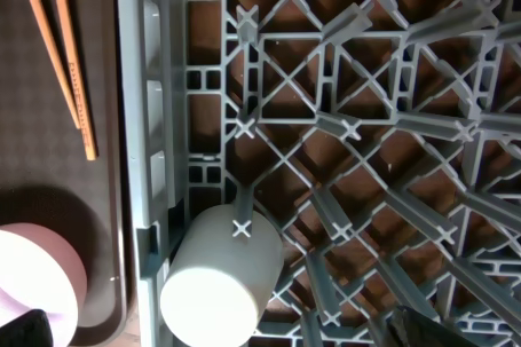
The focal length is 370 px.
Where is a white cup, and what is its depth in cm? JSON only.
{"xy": [227, 267], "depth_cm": 21.0}
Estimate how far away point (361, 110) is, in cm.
25.8
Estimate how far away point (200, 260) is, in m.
0.212
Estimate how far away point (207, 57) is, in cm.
26.3
